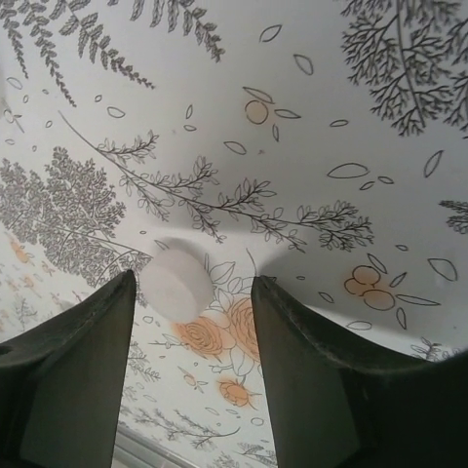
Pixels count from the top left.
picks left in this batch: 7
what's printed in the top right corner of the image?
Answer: a leafy branch drawing
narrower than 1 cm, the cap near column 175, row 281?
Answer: nope
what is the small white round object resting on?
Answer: It's resting on a white surface printed with leaves and orange flowers.
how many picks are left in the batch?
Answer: 7 picks
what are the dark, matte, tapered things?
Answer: gripper fingers
